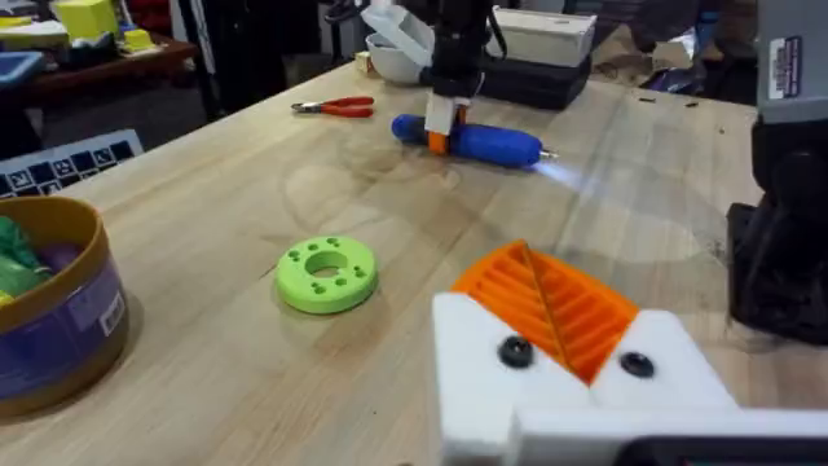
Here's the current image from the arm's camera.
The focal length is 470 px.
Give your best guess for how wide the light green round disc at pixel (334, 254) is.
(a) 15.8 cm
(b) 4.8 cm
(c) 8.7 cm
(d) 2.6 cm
c
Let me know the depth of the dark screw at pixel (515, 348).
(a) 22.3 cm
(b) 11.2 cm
b
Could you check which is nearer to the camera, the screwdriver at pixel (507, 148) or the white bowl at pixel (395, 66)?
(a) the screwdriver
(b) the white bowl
a
